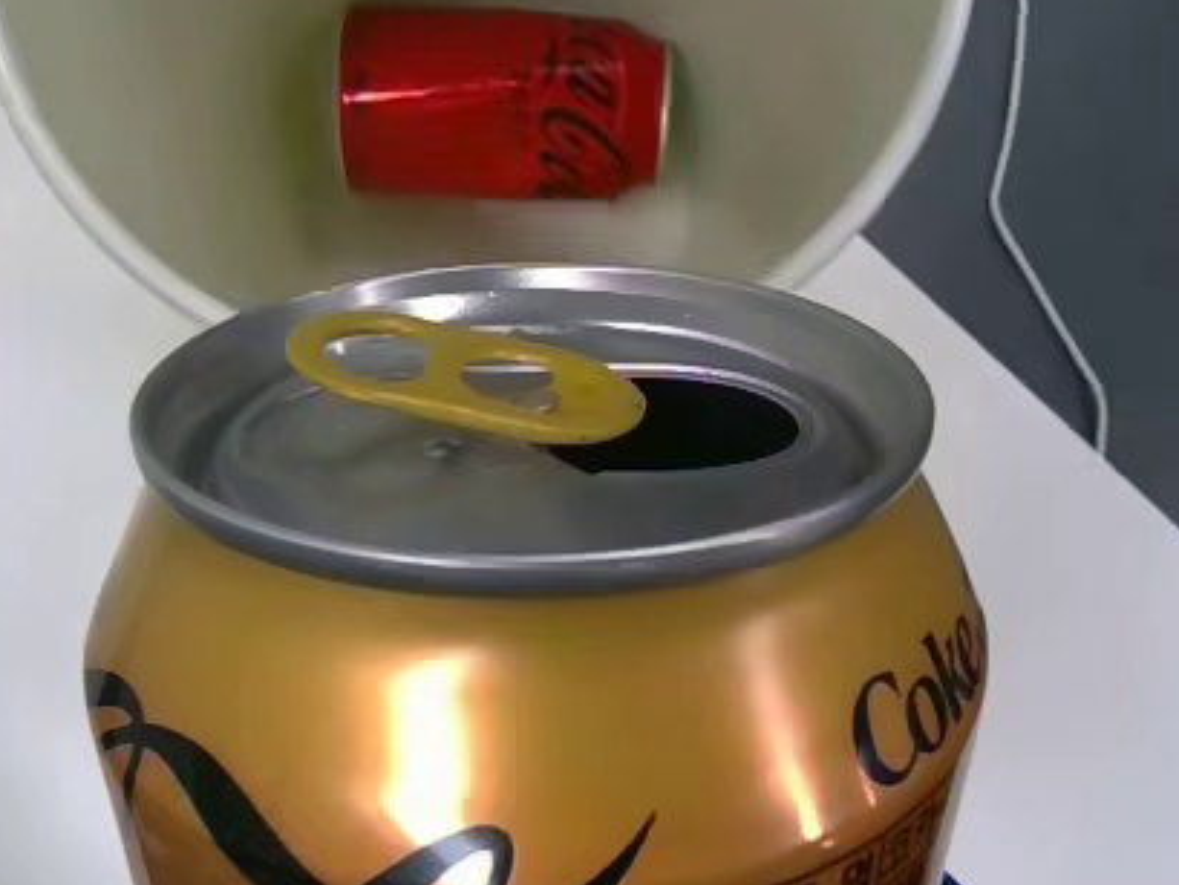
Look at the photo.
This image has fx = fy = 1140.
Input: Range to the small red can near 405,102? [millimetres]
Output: 395 mm
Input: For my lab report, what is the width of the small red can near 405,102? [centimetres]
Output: 6.5 cm
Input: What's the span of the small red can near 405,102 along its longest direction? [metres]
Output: 0.115 m
